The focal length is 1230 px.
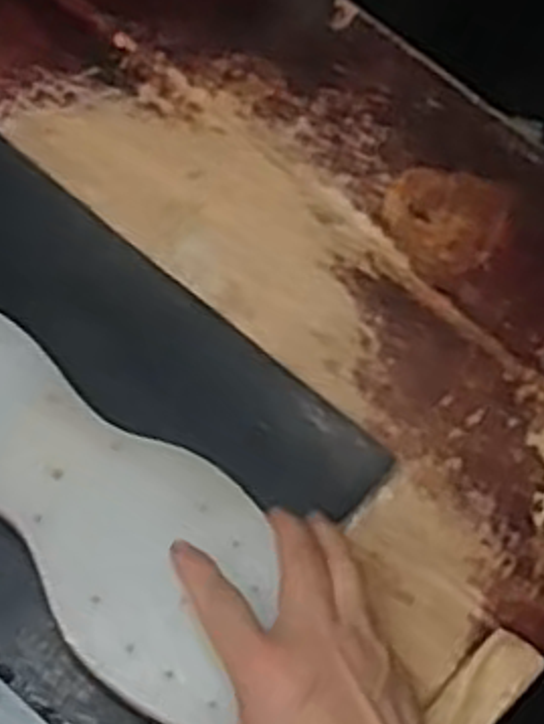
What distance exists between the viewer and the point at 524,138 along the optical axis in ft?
2.232

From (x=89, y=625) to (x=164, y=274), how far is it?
0.641ft

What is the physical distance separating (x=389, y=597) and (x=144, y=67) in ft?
1.045

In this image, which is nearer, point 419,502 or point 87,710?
point 87,710

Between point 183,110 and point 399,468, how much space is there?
232 millimetres

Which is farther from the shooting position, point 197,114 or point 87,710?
point 197,114

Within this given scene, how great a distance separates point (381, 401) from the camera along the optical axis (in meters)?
0.604

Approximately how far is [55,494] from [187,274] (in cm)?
14.7

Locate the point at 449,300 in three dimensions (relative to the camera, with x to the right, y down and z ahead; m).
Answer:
(0.088, -0.030, 0.634)

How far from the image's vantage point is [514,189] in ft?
2.187

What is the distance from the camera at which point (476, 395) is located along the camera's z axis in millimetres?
612

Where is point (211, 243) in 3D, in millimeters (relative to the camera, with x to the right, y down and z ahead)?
(-32, -60, 639)

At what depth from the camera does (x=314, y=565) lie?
0.513 metres

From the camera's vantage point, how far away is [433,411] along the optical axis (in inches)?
23.78

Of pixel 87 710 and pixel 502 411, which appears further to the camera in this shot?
pixel 502 411

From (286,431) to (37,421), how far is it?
120mm

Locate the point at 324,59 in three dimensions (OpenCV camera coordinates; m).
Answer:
(0.027, -0.162, 0.692)

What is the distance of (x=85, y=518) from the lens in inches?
21.03

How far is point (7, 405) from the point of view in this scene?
55.4 centimetres

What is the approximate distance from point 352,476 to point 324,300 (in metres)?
0.097

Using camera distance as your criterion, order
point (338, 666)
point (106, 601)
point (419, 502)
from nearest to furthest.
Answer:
point (338, 666)
point (106, 601)
point (419, 502)

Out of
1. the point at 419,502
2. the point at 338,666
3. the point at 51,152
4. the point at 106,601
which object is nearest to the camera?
the point at 338,666

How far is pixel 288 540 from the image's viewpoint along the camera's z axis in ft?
1.738
